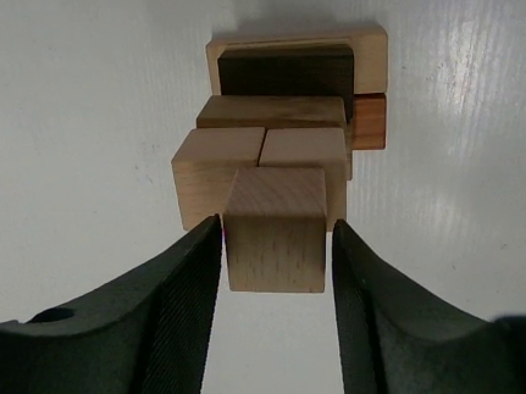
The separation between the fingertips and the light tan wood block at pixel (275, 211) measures 1.7 centimetres.
